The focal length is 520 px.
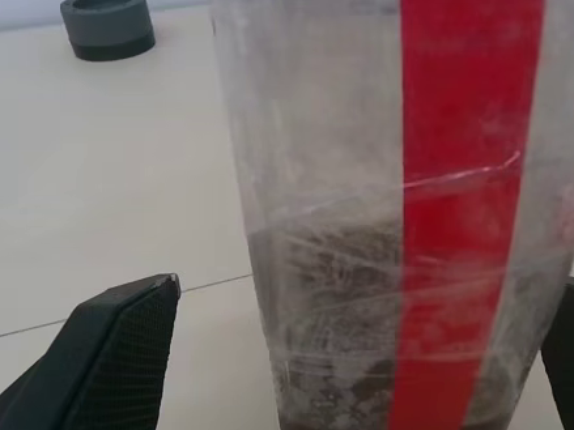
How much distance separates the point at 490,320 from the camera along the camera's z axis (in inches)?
2.68

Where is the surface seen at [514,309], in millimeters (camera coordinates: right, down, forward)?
(33, 14, 72)

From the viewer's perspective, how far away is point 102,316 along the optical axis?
0.07 meters

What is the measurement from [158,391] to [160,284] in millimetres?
18

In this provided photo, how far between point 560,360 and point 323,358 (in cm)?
4.0

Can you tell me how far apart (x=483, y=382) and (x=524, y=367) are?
0.01m

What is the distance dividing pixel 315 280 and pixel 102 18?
37.6cm

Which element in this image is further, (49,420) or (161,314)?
(161,314)

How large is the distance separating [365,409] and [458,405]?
0.044ft

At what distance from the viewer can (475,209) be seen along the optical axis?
6.0 centimetres

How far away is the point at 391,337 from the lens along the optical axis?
67 mm

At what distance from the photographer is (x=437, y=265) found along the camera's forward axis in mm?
61

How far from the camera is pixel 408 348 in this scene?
2.65 inches

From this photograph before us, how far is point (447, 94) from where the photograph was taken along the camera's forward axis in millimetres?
57

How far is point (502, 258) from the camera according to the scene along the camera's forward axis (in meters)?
0.06

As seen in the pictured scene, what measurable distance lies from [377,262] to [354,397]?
23mm

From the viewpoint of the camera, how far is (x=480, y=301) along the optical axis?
0.215 ft

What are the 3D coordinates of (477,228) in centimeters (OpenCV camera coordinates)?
(2.3, 0.2, 6.0)

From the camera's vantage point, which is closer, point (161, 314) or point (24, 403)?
point (24, 403)

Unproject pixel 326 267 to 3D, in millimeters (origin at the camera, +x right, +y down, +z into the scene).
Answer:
(5, 7, 66)
